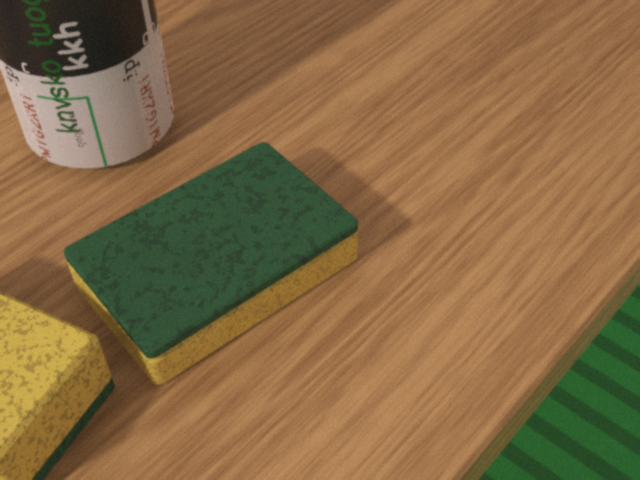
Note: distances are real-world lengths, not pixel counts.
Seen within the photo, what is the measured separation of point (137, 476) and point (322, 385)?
0.075m

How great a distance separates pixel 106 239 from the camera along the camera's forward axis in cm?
34.6

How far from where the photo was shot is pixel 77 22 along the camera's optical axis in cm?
34.4

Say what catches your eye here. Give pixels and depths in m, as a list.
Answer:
- sponge (211, 258): 0.338 m

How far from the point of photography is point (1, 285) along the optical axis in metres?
0.362

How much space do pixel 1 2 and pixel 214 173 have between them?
0.356 feet

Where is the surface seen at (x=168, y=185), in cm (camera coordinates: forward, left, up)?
(40.1, 7.1, 2.6)

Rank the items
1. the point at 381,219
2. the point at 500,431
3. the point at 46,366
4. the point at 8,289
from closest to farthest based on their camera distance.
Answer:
the point at 46,366 → the point at 500,431 → the point at 8,289 → the point at 381,219

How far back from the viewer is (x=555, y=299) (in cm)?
35.3

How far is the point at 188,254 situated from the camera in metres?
0.340

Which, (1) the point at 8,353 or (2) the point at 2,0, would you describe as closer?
(1) the point at 8,353

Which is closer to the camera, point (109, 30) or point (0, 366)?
point (0, 366)

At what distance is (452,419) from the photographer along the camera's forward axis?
12.46 inches

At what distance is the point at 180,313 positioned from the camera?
32.0 cm

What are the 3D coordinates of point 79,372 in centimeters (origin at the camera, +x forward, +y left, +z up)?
(29.9, 8.4, -4.6)

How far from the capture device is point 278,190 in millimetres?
363

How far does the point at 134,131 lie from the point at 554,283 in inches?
7.88

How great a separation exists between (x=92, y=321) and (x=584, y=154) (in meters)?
0.241
